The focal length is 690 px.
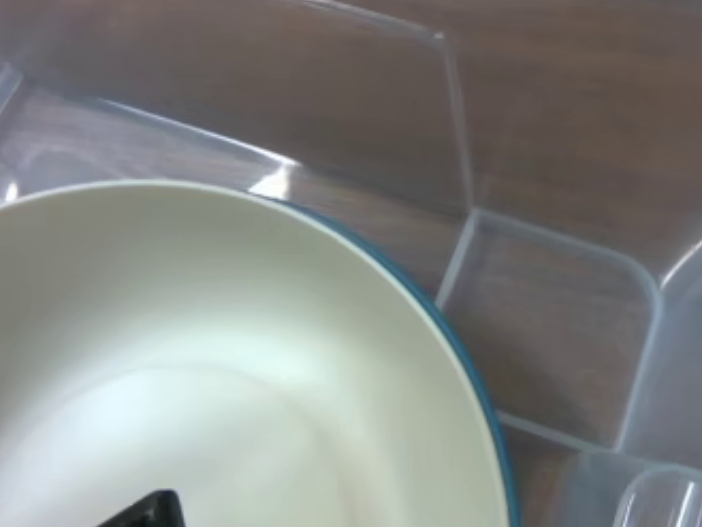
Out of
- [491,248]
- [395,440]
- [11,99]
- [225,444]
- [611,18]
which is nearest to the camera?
[611,18]

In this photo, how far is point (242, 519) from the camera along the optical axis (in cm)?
21.7

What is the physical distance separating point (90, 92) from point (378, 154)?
126 mm

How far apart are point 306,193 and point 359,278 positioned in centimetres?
8.8

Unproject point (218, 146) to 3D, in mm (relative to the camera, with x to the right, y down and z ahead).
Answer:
(-51, -46, 286)

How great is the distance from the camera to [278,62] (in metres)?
0.25

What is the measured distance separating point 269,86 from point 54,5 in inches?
3.11

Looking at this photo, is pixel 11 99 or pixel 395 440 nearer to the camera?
pixel 395 440

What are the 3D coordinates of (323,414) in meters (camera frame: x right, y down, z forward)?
(-0.008, 0.047, 0.217)

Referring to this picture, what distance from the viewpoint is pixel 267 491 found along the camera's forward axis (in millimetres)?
217

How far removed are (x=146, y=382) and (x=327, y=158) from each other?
10.5 centimetres

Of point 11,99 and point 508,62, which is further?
point 11,99

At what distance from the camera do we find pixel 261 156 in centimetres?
28.1

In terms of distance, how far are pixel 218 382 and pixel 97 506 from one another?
0.05 metres

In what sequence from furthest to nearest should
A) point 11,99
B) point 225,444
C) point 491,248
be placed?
point 11,99, point 491,248, point 225,444

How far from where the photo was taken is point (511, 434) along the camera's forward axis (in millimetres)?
228

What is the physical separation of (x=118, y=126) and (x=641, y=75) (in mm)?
206

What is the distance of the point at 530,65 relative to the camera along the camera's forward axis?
204 millimetres

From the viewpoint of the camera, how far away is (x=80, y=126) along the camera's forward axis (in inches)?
11.84

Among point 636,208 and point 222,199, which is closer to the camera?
point 222,199

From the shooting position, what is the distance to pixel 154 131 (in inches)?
11.57

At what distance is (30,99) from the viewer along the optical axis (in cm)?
30.9

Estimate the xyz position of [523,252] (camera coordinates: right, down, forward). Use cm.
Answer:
(6.3, -0.4, 24.5)
